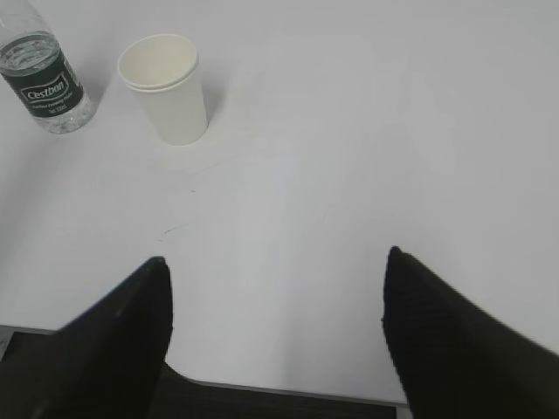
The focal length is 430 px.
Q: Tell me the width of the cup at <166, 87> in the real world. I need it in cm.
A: 5.9 centimetres.
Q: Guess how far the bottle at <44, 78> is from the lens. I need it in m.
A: 0.405 metres.
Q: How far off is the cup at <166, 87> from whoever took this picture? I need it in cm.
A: 36.5 centimetres.
